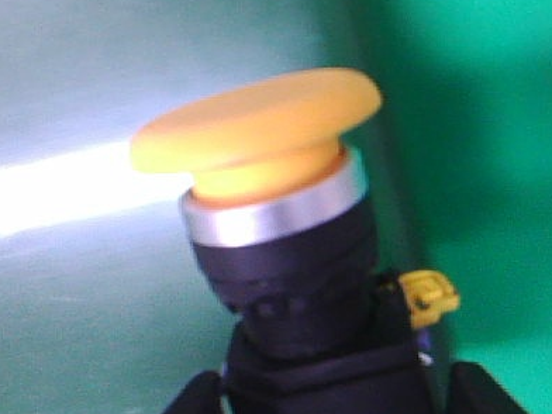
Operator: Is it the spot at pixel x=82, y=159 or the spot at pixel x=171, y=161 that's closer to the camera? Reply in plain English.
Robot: The nearer one is the spot at pixel x=171, y=161.
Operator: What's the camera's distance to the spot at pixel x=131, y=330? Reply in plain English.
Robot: The depth is 7.4 inches.
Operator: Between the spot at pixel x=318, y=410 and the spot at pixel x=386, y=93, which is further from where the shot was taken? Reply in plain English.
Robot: The farther one is the spot at pixel x=386, y=93.
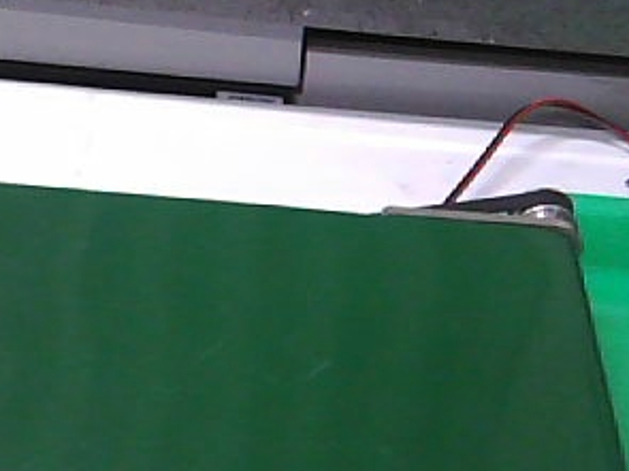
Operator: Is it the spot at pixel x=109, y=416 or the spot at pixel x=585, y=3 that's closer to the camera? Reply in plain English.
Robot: The nearer one is the spot at pixel x=109, y=416.
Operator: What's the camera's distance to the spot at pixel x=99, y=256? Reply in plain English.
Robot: The depth is 14.5 inches.
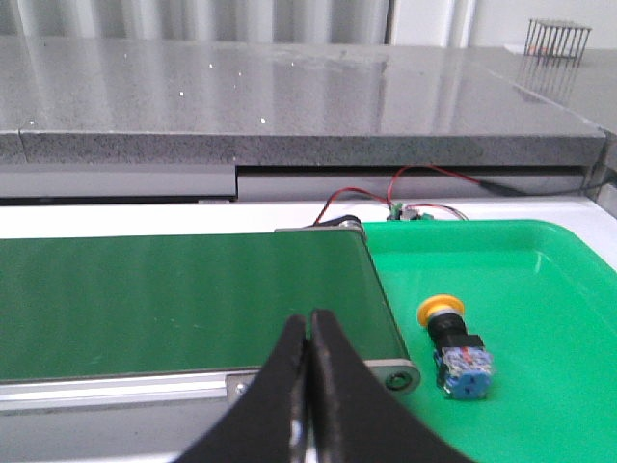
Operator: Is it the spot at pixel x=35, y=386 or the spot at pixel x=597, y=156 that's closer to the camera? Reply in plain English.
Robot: The nearer one is the spot at pixel x=35, y=386.
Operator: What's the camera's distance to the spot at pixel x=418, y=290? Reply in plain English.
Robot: The depth is 16.4 inches.
